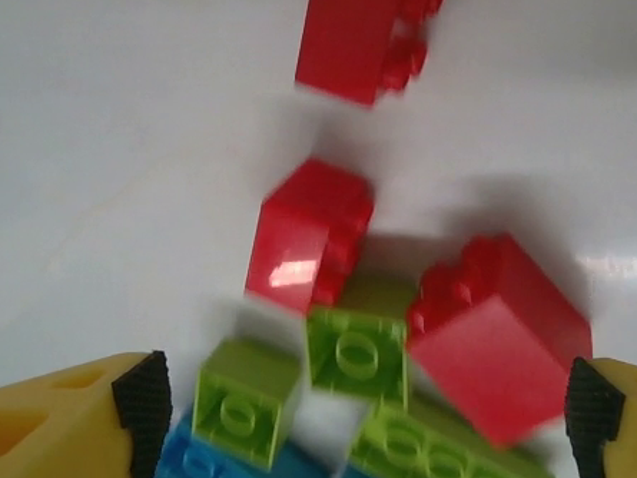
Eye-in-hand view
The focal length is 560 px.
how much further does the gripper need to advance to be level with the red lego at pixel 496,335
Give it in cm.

3.7 cm

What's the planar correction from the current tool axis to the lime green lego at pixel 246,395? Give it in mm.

41 mm to the left, 78 mm down

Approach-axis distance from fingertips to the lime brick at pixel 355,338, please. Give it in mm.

57 mm

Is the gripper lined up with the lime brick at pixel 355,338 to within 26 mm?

nope

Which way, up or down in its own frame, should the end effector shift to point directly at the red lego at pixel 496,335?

down

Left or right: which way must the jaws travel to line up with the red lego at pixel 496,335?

right

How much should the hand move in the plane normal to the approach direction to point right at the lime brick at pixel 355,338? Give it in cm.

0.3 cm to the left, 4.3 cm down

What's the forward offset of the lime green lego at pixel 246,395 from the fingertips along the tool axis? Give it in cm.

6.8 cm

